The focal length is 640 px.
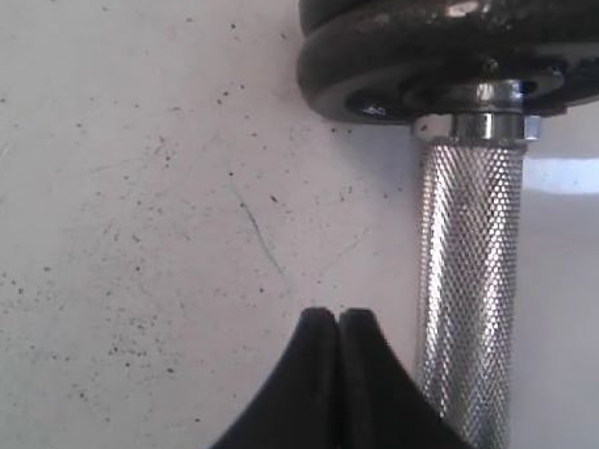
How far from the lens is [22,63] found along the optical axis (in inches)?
5.65

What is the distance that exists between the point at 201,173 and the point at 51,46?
0.158ft

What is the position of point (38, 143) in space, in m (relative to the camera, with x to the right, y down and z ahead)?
(-0.058, -0.018, 0.147)

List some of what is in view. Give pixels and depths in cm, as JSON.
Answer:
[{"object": "stacked plates", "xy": [495, 16], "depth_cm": 12.1}, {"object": "bar", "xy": [468, 292], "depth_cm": 17.1}]

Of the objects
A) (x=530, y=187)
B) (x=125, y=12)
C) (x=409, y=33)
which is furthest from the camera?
(x=530, y=187)

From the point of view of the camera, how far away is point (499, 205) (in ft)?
0.553

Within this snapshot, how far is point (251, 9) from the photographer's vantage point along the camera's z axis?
17.8 cm

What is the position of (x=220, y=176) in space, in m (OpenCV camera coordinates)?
(-0.022, -0.013, 0.178)

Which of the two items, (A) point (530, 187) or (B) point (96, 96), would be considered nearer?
(B) point (96, 96)

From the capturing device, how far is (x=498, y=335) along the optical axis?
17.6 centimetres

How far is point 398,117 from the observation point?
17.9cm

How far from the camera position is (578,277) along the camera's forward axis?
301 millimetres

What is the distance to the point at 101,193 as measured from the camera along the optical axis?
0.158 metres

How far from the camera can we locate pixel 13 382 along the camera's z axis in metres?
0.150

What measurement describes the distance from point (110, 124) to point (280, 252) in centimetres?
6.3

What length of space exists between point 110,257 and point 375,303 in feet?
0.314

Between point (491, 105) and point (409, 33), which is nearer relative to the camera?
point (409, 33)

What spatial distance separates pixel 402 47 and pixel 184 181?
70 mm
